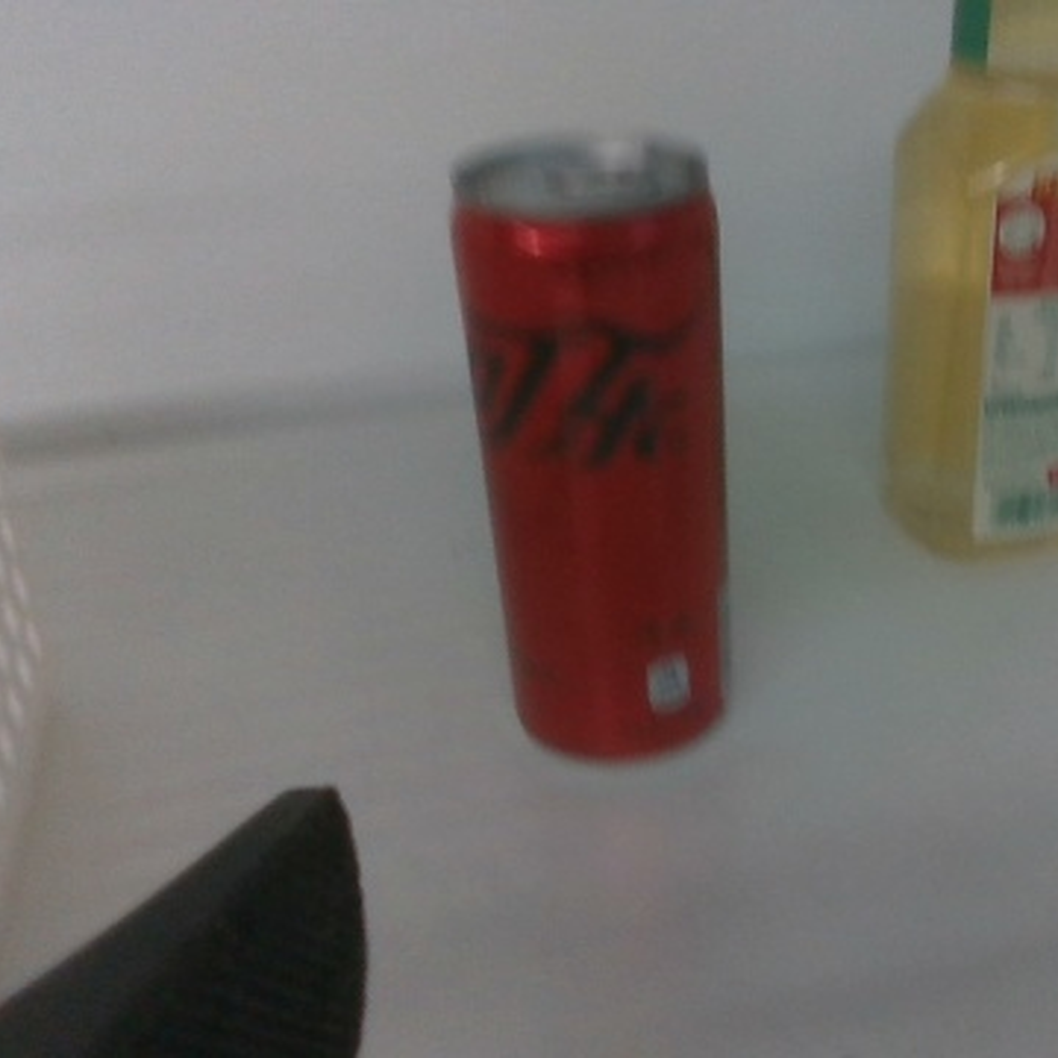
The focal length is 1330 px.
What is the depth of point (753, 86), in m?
0.522
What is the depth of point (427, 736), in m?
0.362
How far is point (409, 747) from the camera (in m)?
0.357
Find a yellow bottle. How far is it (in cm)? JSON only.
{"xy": [1015, 295], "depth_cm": 37.4}
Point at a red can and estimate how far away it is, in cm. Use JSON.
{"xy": [589, 442], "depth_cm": 28.4}
